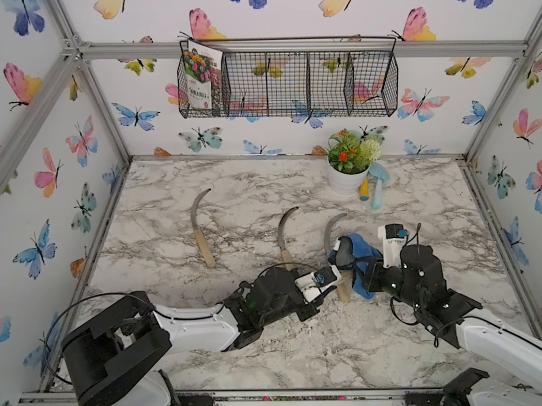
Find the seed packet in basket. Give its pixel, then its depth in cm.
(200, 62), 89.4 cm
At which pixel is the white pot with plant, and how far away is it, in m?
(350, 159), 1.027 m
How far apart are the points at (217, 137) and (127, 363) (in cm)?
87.5
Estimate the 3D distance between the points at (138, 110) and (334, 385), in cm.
94.3
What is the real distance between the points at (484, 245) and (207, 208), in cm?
80.2
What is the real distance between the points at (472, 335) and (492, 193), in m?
0.735
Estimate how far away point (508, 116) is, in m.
1.072
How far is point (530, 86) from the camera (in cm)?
97.8
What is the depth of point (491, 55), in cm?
99.8
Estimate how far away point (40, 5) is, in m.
0.842
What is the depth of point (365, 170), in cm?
104.9
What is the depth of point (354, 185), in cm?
110.6
